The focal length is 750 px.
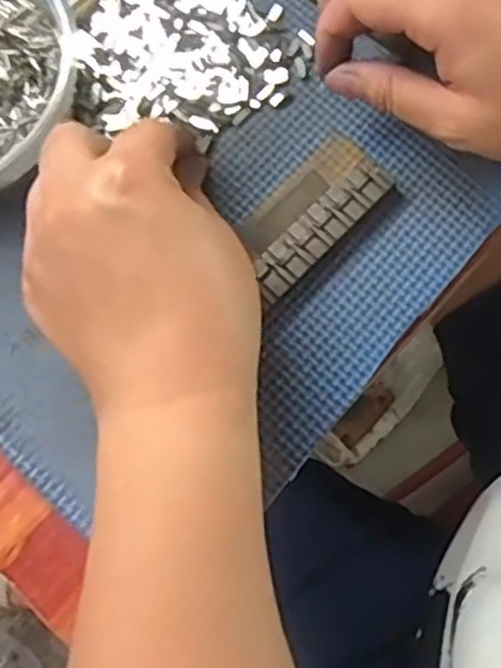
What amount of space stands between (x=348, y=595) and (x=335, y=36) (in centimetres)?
29.2

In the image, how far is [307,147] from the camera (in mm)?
331

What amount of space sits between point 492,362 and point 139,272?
0.314 meters

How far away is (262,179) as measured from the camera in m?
0.332

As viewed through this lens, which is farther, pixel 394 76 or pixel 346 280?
pixel 346 280

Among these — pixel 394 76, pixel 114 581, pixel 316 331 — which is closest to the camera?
pixel 114 581

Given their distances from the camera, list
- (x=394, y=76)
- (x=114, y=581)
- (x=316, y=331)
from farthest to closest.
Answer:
(x=316, y=331) > (x=394, y=76) > (x=114, y=581)

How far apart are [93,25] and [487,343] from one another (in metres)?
0.307

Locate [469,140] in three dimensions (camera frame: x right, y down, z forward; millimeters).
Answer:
(85, -75, 277)

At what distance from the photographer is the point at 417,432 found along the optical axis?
1.048 meters

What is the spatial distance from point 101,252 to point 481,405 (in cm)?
34.4

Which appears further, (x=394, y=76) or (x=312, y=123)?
(x=312, y=123)

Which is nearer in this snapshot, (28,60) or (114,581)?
(114,581)

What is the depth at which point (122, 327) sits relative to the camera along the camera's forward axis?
0.846ft

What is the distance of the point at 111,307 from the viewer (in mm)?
258

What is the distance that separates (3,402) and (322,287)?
0.456 feet

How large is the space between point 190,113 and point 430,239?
0.397 ft

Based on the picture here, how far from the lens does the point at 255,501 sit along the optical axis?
25.7cm

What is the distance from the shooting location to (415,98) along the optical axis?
281 mm

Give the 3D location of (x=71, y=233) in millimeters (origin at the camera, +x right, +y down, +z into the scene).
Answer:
(-58, -34, 258)

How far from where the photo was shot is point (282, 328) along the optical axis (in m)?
0.316

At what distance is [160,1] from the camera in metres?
0.347

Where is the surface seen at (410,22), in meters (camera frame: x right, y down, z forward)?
(0.058, -0.114, 0.261)
